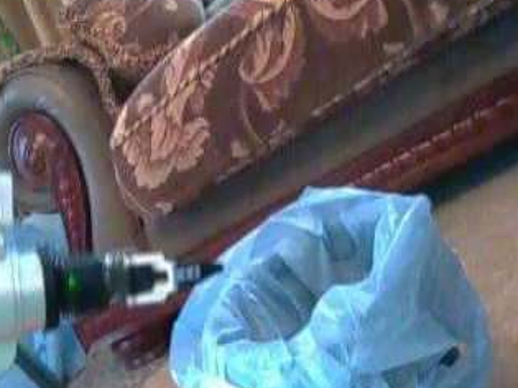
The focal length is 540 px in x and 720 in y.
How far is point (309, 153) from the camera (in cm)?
109.8
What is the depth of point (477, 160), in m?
1.19
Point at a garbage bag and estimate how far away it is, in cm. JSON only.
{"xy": [341, 318], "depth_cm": 42.1}
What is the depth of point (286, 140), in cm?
104.4
